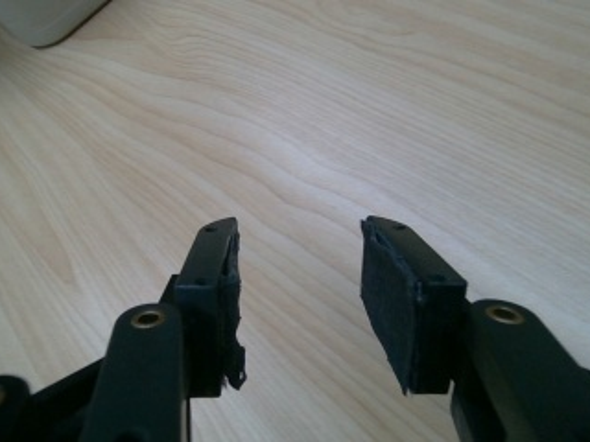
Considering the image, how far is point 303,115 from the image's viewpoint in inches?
8.93

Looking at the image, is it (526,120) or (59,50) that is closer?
(526,120)

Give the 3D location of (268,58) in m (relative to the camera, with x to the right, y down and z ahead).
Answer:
(-0.017, -0.104, 0.253)

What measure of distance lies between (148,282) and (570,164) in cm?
20.4

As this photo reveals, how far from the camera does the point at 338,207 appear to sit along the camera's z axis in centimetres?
19.7

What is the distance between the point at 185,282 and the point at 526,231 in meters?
0.157

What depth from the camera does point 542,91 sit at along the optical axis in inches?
8.05

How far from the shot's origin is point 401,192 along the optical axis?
0.195 metres

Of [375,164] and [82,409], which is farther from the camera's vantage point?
[375,164]

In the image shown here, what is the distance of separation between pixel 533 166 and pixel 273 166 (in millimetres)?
122

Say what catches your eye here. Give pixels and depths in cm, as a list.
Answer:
- bin (45,21): 29.1 cm

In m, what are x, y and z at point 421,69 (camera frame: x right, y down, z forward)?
(0.069, -0.084, 0.225)

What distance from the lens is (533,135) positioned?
0.639 feet

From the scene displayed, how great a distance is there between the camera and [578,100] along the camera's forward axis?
0.652ft

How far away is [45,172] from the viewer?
24.8 cm

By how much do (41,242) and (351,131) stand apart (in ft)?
0.616

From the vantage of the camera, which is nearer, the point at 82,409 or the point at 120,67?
the point at 82,409

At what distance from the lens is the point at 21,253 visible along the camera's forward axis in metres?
0.223
